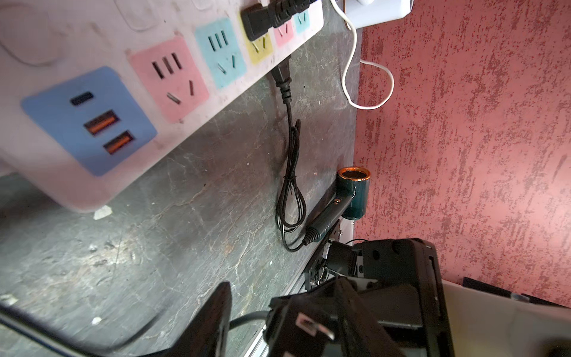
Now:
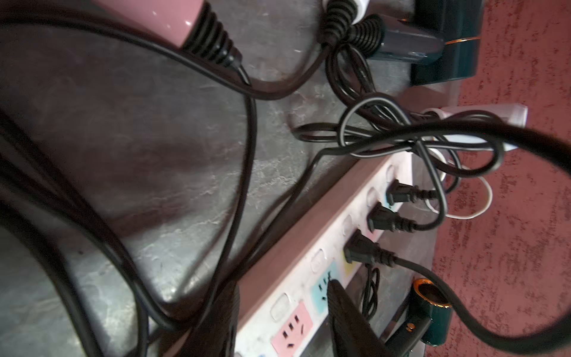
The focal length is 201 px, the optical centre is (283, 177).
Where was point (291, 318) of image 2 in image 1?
[163, 53]
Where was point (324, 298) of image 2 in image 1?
[222, 72]
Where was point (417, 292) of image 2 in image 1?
[341, 176]
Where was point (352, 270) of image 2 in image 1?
[260, 67]
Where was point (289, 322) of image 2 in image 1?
[162, 59]
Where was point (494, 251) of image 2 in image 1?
[396, 140]
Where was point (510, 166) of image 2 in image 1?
[405, 59]
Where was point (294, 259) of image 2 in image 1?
out of view
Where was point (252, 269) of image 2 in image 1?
out of view
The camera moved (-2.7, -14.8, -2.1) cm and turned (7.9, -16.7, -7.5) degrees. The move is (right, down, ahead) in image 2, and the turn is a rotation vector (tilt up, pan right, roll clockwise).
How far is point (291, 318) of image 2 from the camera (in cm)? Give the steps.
In image 1: (163, 53)
Lens distortion: small, but non-square pixels can throw off triangulation
Depth ≈ 14.7 cm
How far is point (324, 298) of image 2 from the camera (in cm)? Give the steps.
In image 1: (222, 72)
Lens distortion: small, but non-square pixels can throw off triangulation
Depth ≈ 17.4 cm
